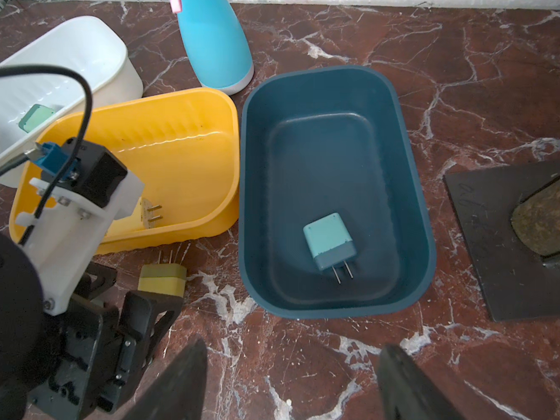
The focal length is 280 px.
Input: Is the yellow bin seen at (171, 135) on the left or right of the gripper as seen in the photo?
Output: left
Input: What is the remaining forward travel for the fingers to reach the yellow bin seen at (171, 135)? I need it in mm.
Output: 311 mm
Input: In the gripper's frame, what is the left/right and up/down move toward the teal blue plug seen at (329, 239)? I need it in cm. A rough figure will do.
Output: 4 cm to the right, 7 cm down
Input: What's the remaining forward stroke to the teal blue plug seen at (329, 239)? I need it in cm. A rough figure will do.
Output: 17 cm
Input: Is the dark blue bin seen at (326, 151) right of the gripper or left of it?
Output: right
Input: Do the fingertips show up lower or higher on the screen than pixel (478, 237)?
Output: lower
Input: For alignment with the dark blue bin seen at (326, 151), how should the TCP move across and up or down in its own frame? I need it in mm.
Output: 42 mm to the right, 24 mm down
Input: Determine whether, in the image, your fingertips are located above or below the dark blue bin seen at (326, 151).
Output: below
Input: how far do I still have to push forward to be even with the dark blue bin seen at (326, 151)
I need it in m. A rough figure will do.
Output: 0.27 m
